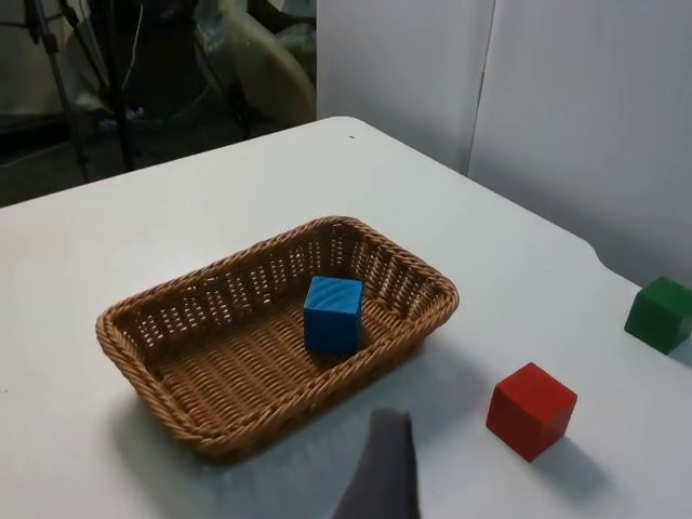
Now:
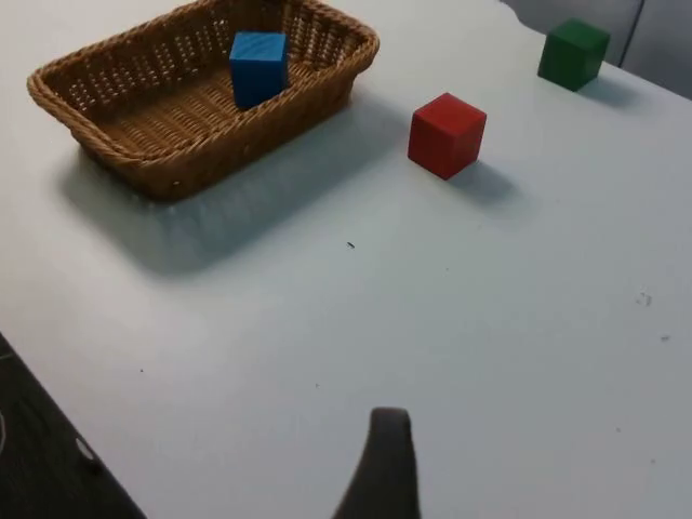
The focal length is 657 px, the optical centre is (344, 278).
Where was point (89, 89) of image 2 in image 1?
[158, 324]
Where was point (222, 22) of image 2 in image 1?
[298, 255]
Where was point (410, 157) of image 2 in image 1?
[489, 426]
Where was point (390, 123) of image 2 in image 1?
[467, 379]
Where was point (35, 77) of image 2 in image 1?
[105, 318]
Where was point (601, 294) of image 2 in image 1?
out of view
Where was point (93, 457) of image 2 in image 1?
out of view
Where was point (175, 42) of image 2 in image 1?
[250, 276]
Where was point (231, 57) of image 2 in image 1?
[306, 306]
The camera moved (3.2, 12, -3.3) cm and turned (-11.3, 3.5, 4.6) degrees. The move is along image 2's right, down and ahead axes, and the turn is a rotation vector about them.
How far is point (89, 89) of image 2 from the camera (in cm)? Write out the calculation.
In image 1: (158, 324)
Lens distortion: small
Without the rotation = (158, 324) rotated by (11.3, -3.5, -4.6) degrees = (112, 210)
Shift in y = 210 - 89 = 121 px
Pixels from centre = 210 - 278 = -68 px
Depth = (focal length × move down - pixels from centre × move ahead) / shift = (657 × 12 - (-68) × (-3.3)) / 121 = (7884 - 224.4) / 121 = 7659.6 / 121 = 63.3 cm
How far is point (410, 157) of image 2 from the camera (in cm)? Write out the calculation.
In image 1: (489, 426)
Lens distortion: small
Without the rotation = (489, 426) rotated by (11.3, -3.5, -4.6) degrees = (450, 283)
Shift in y = 283 - 157 = 126 px
Pixels from centre = 283 - 278 = 5 px
Depth = (focal length × move down - pixels from centre × move ahead) / shift = (657 × 12 - 5 × (-3.3)) / 126 = (7884 - (-16.5)) / 126 = 7900.5 / 126 = 62.7 cm
